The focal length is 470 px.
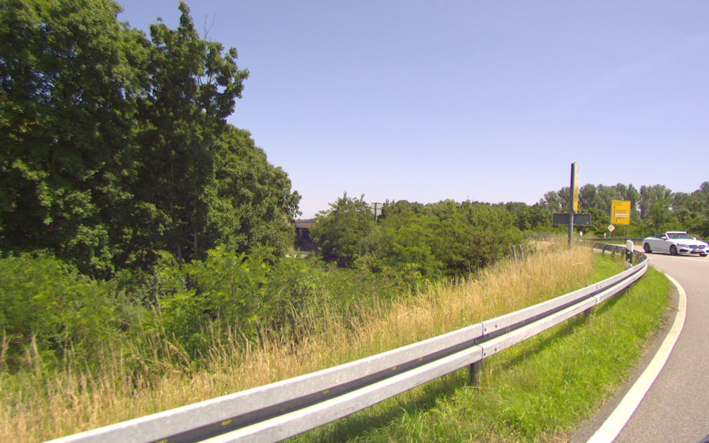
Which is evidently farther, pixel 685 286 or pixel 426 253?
pixel 426 253

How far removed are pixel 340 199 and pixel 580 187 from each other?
44647mm

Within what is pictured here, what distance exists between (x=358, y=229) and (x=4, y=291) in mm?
51471

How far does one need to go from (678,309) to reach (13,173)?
2603 centimetres

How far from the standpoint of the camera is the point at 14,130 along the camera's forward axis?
24.6 metres

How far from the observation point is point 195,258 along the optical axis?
2754 centimetres

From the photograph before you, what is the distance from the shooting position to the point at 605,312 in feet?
28.0

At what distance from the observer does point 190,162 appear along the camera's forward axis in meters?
27.3

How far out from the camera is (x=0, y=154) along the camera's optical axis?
21772mm

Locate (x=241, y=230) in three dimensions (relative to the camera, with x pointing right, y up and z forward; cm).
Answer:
(-739, -58, 3033)

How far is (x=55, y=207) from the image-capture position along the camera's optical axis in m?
23.9

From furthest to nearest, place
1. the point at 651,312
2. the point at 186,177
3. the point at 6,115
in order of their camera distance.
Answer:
the point at 186,177, the point at 6,115, the point at 651,312

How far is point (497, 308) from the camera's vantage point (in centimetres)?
906

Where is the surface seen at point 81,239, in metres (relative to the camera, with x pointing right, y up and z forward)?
(-14.38, -0.92, 23.74)

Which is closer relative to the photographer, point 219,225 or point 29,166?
point 29,166

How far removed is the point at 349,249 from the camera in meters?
59.0

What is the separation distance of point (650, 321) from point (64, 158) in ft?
83.0

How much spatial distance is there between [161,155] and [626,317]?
84.1 ft

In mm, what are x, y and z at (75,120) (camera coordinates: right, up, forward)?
(-14340, 4999, 23282)

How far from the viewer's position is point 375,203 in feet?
244

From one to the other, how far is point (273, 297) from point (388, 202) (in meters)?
43.9

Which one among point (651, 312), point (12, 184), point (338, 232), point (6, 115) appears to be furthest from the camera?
point (338, 232)

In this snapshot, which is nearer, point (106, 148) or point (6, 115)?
point (6, 115)
